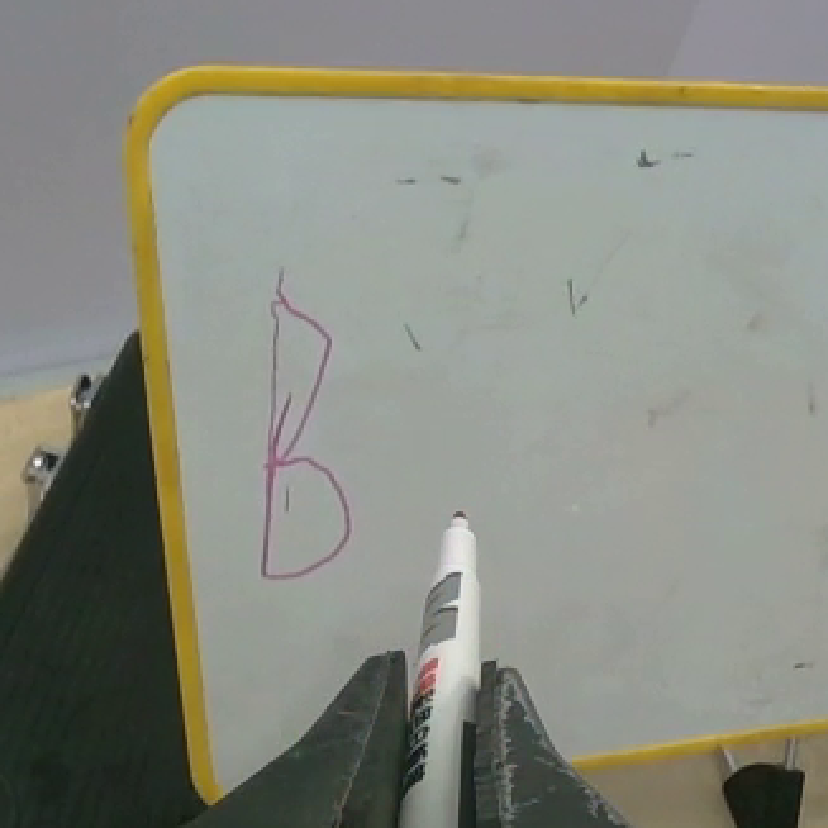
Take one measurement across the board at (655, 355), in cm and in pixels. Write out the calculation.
Physical size: about 21.1 cm
Edge pixels: (630, 82), (691, 748)
Size in the image = sqrt((691 - 630)^2 + (748 - 82)^2) = 669 px
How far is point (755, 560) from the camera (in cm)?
31.8
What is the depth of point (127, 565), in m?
0.363
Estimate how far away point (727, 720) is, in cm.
34.0
